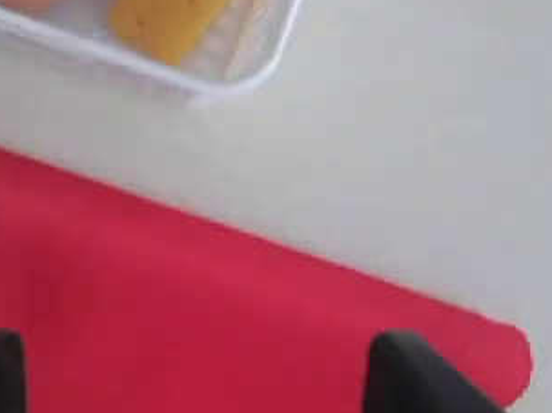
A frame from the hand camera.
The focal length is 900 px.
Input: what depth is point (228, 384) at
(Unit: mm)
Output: About 324 mm from the camera.
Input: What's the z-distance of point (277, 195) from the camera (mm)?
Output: 337 mm from the camera.
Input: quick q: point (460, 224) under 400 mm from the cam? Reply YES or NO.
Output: YES
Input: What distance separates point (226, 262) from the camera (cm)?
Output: 32.3 cm from the camera.
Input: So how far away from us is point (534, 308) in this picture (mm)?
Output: About 351 mm.
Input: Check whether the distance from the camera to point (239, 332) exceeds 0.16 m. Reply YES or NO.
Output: YES
